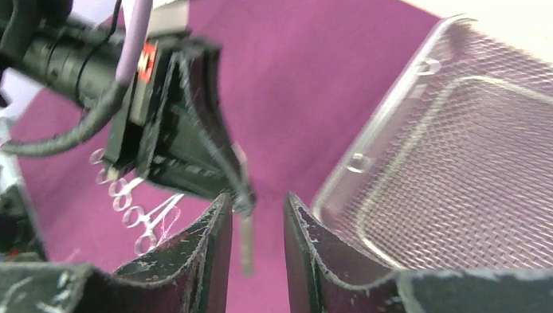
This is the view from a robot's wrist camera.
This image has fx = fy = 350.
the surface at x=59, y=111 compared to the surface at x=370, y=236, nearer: surface at x=370, y=236
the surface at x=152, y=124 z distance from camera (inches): 8.5
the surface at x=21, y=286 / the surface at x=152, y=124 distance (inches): 7.7
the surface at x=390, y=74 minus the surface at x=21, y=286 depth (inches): 14.6
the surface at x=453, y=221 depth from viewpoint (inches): 12.7
